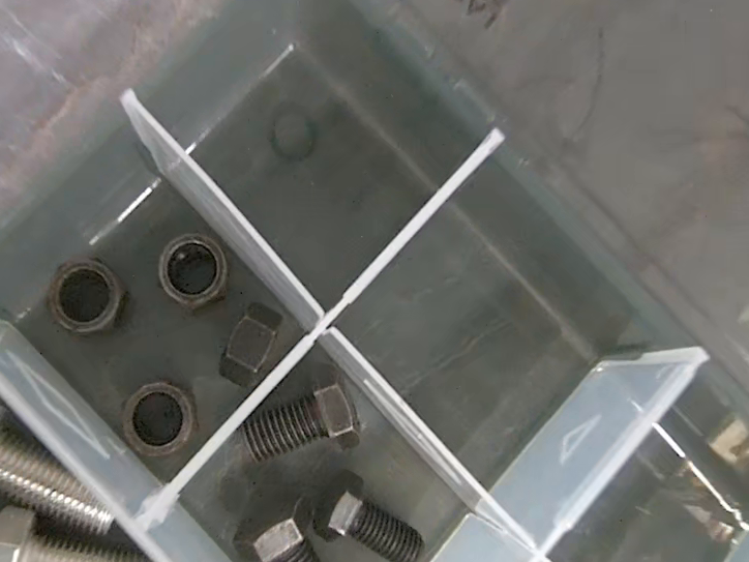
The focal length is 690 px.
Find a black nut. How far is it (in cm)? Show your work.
Position in the image: (85, 292)
Opposite edges: (78, 259), (92, 332)
Size in pixels = √((92 − 78)² + (332 − 259)²) = 74 px
Physical size ≈ 2.0 cm
Depth = focal length × physical size / size in pixels = 690 × 2.0 / 74 = 18.6 cm
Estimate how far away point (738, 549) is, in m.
0.214
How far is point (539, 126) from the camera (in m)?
0.227
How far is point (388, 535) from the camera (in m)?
0.203
